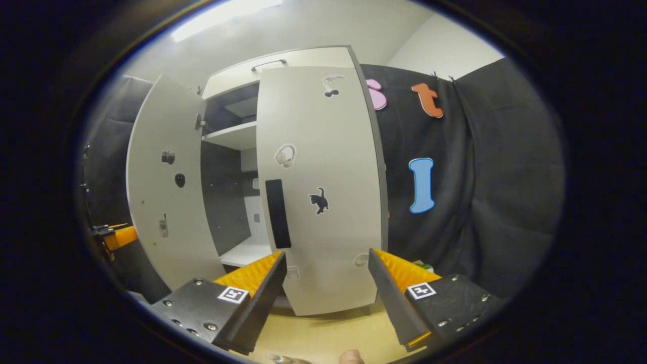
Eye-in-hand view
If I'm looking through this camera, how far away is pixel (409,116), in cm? 70.9 centimeters
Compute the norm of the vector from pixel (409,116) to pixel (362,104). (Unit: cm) 53.3 centimeters
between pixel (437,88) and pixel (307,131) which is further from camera Pixel (437,88)
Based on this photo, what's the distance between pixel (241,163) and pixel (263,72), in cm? 48.3 centimeters
